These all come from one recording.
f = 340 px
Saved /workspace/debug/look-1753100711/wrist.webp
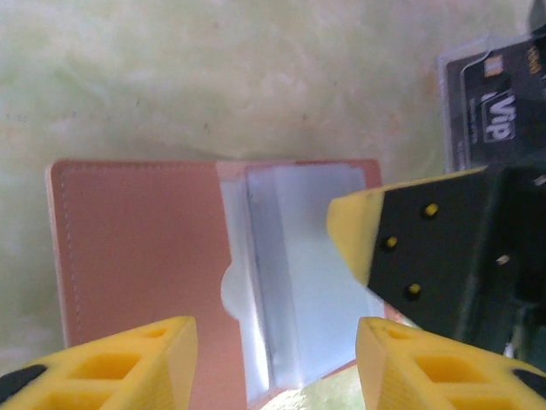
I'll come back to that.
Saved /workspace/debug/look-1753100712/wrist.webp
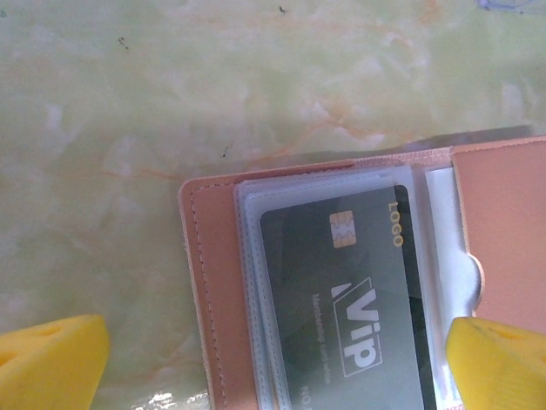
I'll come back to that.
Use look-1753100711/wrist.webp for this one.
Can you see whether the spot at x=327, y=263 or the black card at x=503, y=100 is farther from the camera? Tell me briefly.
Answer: The black card at x=503, y=100 is the more distant one.
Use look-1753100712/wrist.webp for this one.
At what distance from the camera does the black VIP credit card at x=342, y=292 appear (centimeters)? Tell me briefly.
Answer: Looks like 10.9 cm.
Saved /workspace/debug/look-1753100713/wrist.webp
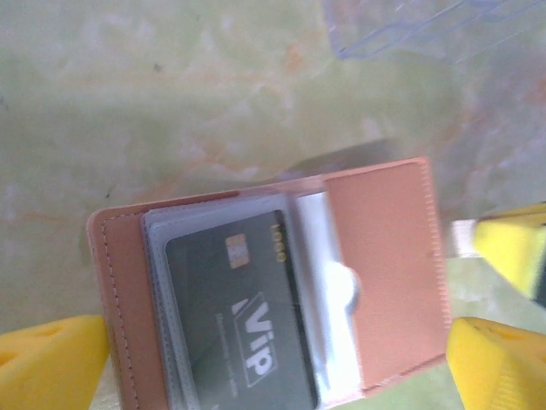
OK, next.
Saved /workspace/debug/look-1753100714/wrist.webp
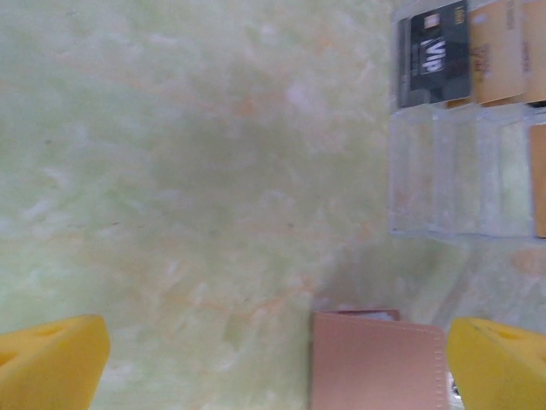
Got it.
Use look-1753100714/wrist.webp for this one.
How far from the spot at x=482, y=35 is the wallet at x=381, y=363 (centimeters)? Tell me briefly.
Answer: Estimated: 27.3 cm.
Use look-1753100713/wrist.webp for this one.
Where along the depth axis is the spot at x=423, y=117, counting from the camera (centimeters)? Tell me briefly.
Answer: Around 20.5 cm.
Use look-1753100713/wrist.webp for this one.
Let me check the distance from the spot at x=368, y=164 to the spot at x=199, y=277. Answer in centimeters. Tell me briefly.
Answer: Somewhere around 11.2 cm.
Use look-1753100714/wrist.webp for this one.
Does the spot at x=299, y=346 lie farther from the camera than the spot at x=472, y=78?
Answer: no
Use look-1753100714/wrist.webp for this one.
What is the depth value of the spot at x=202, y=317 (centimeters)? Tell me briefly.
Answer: I'd say 18.3 cm.
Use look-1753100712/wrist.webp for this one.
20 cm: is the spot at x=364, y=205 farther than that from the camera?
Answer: no
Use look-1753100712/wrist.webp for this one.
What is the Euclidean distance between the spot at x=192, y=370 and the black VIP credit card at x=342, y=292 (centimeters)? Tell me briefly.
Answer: My estimate is 5.2 cm.
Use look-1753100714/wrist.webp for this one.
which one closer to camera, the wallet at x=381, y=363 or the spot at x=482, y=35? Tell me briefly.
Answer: It looks like the wallet at x=381, y=363 is nearer.
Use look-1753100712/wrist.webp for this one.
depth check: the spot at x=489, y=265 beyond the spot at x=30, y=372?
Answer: yes
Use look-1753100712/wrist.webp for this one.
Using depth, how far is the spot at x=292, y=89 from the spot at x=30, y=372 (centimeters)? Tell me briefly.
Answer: Looks like 10.3 cm.
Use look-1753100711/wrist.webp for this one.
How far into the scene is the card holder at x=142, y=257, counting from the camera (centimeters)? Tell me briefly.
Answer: Looks like 10.7 cm.
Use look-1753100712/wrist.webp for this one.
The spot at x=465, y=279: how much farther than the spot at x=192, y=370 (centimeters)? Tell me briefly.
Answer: Close to 2.8 cm.
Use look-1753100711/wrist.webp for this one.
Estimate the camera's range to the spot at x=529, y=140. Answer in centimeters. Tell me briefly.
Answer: 20.3 cm, roughly.
